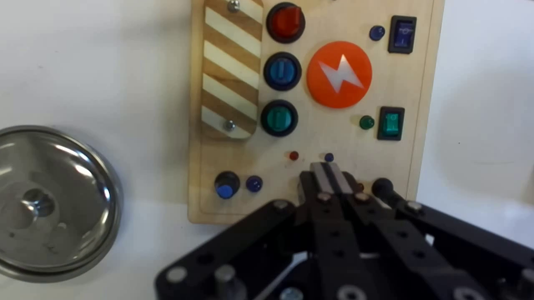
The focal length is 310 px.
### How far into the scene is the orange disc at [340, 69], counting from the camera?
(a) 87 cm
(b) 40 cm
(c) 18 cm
c

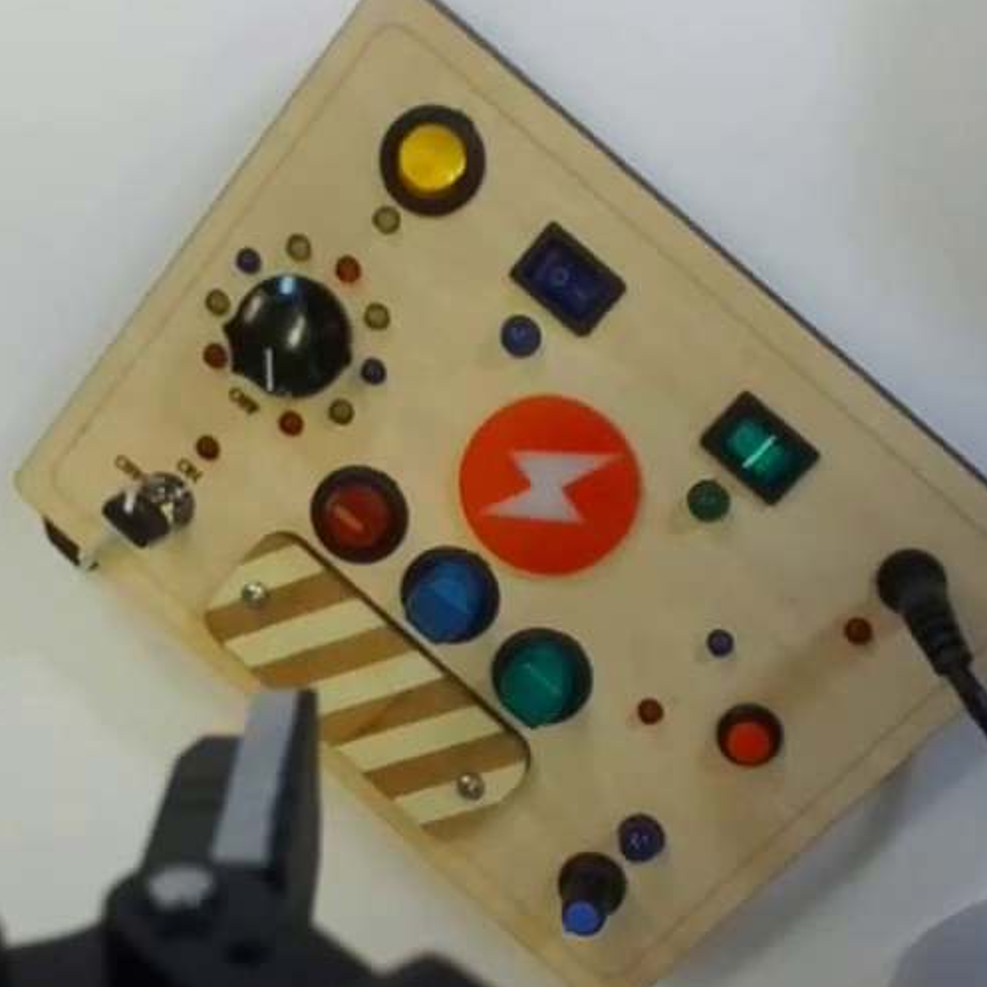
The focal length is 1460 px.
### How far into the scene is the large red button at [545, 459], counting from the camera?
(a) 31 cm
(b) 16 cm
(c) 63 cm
a

